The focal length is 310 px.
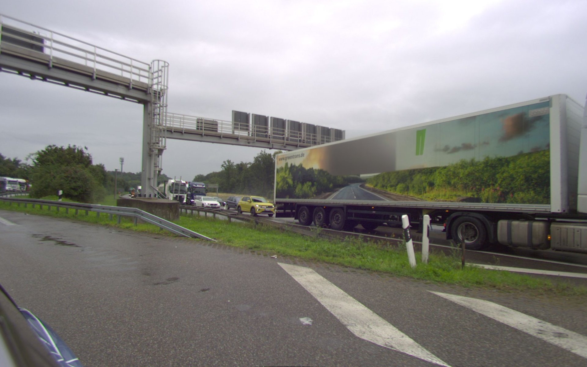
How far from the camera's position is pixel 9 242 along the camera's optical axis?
8.50m

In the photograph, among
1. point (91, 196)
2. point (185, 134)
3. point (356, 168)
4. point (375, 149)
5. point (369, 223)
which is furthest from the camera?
point (91, 196)

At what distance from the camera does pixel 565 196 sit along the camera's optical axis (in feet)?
24.2

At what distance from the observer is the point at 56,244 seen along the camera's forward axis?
810 centimetres

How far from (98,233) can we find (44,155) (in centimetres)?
2625

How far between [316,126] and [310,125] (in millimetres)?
596

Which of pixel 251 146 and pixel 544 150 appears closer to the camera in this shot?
pixel 544 150

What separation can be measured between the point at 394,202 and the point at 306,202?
5471 millimetres

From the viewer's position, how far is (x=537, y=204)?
7.66 metres

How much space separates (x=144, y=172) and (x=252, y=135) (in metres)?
13.0

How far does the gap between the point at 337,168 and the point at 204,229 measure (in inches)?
250

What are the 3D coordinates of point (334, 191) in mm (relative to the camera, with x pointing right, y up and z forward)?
(2075, -422, 14005)

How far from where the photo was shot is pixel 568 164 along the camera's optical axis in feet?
23.9

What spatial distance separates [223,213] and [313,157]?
208 inches

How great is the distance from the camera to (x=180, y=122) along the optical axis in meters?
23.6

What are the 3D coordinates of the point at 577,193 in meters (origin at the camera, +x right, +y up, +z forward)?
(7.28, -0.27, 7.70)

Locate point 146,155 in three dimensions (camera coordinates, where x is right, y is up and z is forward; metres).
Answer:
(-6.95, 1.26, 14.89)

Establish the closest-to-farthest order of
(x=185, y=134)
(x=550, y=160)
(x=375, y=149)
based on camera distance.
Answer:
(x=550, y=160)
(x=375, y=149)
(x=185, y=134)

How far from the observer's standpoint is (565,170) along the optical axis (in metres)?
7.38

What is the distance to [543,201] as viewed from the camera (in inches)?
296

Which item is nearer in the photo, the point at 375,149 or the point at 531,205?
the point at 531,205

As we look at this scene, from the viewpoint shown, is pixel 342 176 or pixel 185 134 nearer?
pixel 342 176

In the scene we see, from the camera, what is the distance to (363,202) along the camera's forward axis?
1253 cm
